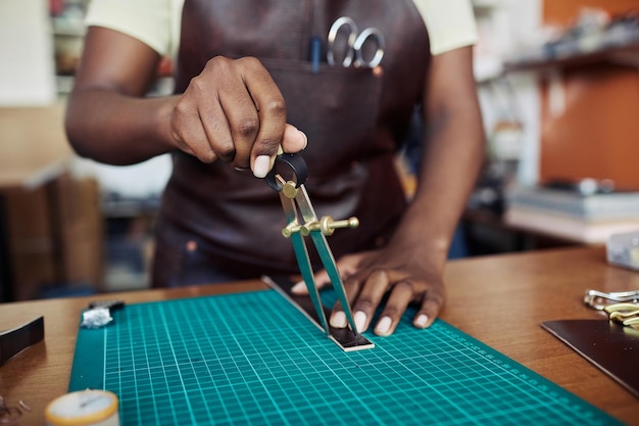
Depth of the metal tool in pocket @ (354,44) from the viewer? No need to be exact.

roughly 41 inches

What's the distance from my viewpoint to pixel (230,110)? No need to be exact.

roughly 28 inches

How much more depth does pixel (357,176) have than the gold metal tool @ (316,233)? No need to be exact.

roughly 13 inches

For this image, determine the depth of pixel (134,14). No need to be exact.

roughly 38 inches

Estimate how far from the lens pixel (200,277) is. No need to be exact.

roughly 42 inches

How much distance lies between the metal tool in pocket @ (354,44) and the gold metal tool @ (316,233), point to point? No need to be exact.

roughly 14 inches

